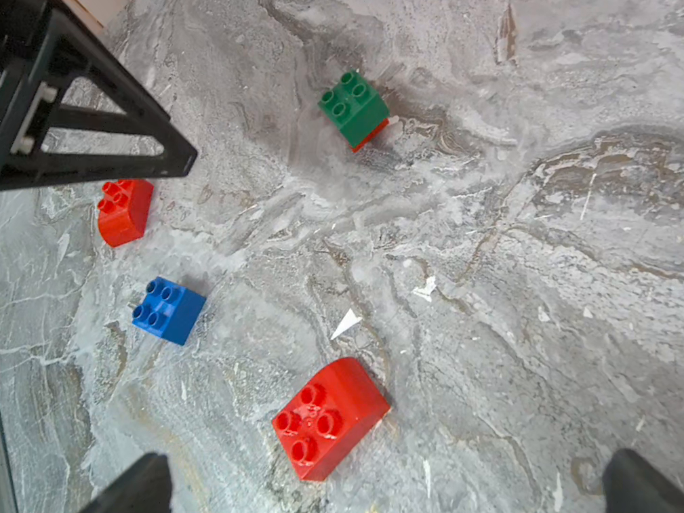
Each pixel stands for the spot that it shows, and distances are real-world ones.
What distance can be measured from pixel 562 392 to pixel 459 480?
0.06 meters

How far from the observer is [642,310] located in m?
0.19

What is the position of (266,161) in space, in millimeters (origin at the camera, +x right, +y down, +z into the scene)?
(-57, -69, 355)

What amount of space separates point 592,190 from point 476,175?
0.07 meters

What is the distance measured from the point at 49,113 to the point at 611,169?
10.32 inches

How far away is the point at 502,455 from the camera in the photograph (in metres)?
0.20

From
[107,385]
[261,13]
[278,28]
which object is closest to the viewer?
[107,385]

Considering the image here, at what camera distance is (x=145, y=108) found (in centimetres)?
22.1

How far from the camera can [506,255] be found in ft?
0.76

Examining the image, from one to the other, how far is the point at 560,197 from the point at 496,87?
0.09 m

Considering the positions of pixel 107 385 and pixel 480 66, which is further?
pixel 107 385

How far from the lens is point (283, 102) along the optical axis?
0.38 m

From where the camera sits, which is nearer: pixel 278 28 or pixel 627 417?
pixel 627 417

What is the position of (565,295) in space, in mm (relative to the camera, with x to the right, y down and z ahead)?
(108, 17, 210)

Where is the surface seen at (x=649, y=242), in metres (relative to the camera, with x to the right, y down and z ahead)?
(0.146, -0.006, 0.200)

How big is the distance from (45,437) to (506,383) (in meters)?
0.31

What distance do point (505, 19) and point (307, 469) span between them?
289 millimetres

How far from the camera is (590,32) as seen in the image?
26.0 cm

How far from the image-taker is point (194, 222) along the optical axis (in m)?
0.36

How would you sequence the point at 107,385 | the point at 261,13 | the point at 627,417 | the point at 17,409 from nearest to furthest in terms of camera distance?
the point at 627,417 < the point at 107,385 < the point at 17,409 < the point at 261,13

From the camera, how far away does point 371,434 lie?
0.23 metres

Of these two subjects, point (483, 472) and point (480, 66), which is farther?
point (480, 66)

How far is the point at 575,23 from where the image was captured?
267 millimetres
